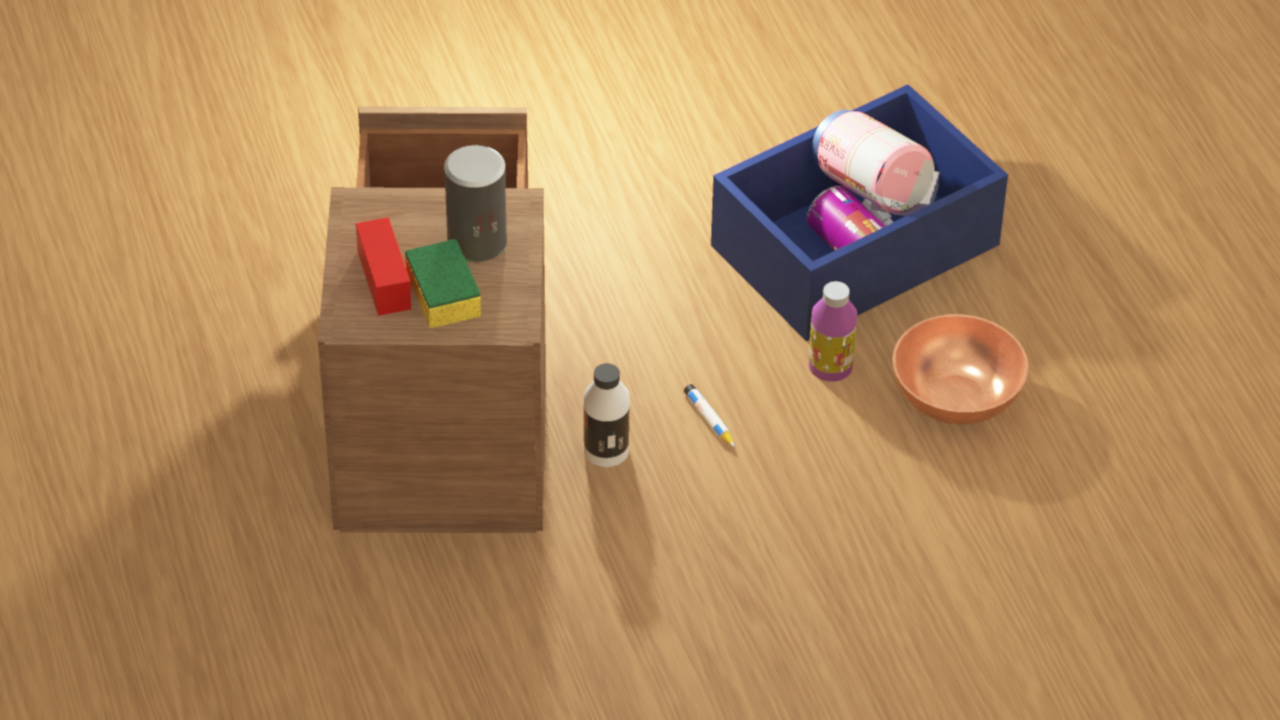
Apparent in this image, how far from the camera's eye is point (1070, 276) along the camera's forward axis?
165.12 inches

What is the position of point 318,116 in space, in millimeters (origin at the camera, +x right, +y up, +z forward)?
(-415, 314, 4381)

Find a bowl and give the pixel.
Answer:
(959, 368)

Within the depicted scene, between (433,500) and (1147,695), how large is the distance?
82.8 centimetres

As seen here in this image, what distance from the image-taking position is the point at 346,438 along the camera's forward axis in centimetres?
377.8

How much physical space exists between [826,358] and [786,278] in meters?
0.117

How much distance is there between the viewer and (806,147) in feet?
13.762

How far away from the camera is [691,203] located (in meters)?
4.277

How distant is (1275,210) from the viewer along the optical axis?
4.280 m

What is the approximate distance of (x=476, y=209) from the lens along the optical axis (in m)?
3.695

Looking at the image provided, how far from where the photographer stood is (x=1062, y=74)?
445.4 centimetres

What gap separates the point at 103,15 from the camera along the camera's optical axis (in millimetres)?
4514

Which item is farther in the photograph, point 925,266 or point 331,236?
point 925,266

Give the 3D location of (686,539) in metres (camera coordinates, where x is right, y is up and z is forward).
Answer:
(0.053, -0.206, 3.891)

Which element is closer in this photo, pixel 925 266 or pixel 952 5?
pixel 925 266

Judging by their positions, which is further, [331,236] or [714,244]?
[714,244]

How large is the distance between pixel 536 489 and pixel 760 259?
1.534 feet

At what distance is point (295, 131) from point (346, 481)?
693mm

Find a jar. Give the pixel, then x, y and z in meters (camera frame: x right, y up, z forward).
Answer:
(873, 160), at (0.281, 0.240, 4.094)
